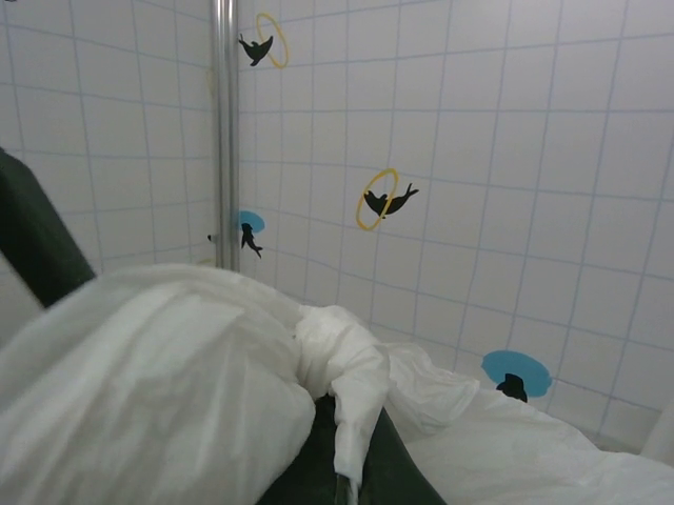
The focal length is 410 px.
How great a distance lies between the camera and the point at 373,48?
60.2 cm

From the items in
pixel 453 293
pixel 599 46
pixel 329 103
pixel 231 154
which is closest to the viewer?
pixel 599 46

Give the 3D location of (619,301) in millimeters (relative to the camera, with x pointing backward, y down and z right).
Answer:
(-476, 56, 325)

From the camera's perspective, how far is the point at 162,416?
0.239 feet

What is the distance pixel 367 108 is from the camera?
2.051 feet

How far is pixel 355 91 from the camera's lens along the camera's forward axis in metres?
0.632

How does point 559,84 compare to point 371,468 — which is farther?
point 559,84

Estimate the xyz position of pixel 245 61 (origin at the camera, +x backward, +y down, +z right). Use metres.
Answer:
(-0.747, -0.350, -0.174)

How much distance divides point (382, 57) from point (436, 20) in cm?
8.8

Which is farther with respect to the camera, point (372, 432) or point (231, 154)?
point (231, 154)

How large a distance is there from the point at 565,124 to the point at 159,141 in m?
0.615

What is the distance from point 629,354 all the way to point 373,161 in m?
0.419

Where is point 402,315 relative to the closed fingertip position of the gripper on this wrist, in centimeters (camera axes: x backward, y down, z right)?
(-55.6, 6.3, 9.5)

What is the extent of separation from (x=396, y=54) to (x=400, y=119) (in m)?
0.091

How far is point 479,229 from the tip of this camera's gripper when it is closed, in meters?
0.504

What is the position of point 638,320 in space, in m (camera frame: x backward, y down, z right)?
(-0.468, 0.077, 0.342)

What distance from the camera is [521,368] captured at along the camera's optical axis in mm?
556

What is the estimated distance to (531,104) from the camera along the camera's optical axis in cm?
49.7

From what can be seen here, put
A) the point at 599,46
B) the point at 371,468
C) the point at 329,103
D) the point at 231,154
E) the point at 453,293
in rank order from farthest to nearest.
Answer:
1. the point at 231,154
2. the point at 329,103
3. the point at 453,293
4. the point at 599,46
5. the point at 371,468

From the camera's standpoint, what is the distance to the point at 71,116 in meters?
0.586

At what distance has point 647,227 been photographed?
45.0cm

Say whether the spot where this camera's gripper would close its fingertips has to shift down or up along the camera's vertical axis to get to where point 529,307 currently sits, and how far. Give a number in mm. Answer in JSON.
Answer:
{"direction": "down", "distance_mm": 37}

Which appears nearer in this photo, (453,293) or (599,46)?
(599,46)

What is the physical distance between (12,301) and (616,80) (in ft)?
2.665

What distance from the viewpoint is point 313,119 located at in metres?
0.686

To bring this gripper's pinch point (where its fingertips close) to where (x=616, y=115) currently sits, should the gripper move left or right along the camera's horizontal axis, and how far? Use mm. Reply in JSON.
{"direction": "right", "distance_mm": 302}

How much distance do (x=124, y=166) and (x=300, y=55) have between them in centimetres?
33.9
